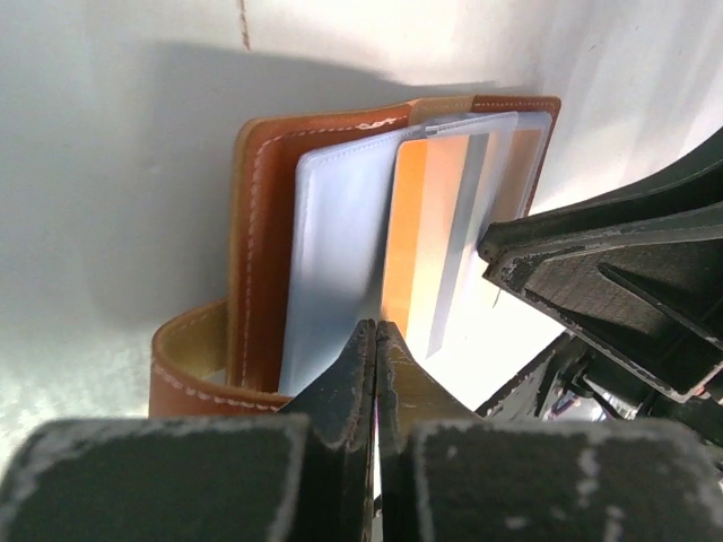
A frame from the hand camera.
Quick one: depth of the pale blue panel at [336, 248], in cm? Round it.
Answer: About 12 centimetres from the camera.
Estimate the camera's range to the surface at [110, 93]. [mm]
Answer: Roughly 87 millimetres from the viewpoint.
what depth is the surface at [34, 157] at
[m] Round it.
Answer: The surface at [34, 157] sits about 0.08 metres away.
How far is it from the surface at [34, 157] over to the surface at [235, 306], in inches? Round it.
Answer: Looks like 2 inches.
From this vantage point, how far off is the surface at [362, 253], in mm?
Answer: Close to 131 millimetres.
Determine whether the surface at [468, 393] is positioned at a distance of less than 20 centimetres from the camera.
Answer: No
